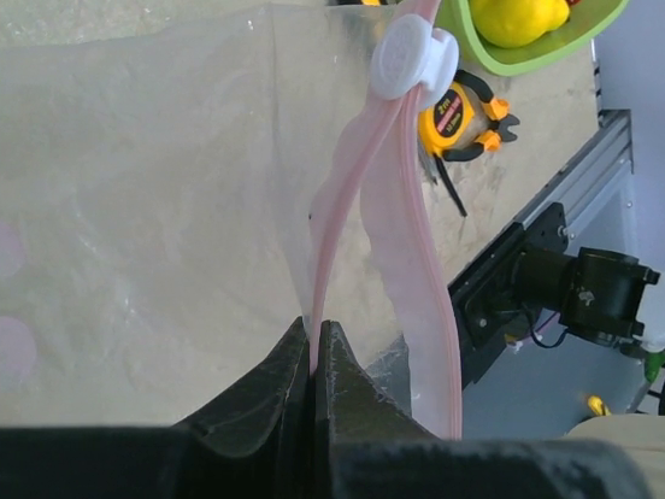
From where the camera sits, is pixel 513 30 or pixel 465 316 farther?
pixel 465 316

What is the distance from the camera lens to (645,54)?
626 millimetres

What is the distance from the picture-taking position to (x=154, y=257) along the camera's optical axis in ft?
1.07

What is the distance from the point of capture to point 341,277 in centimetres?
42.5

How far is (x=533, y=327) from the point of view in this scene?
2.037 ft

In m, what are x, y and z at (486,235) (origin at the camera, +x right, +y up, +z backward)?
(0.162, 0.015, -0.545)

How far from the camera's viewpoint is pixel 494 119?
1.591 ft

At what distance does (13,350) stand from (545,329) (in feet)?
1.89

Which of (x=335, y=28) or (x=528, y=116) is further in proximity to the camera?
(x=528, y=116)

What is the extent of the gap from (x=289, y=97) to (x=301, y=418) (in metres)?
0.30

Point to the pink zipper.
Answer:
[394, 227]

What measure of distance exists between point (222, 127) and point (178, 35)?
2.32 inches

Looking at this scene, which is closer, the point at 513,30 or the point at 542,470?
the point at 542,470

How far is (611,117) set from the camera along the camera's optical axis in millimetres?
685

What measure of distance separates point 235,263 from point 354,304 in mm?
125

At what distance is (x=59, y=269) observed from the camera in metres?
0.29

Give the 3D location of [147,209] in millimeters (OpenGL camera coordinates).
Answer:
(-111, 24, -315)

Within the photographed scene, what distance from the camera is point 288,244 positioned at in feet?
1.20
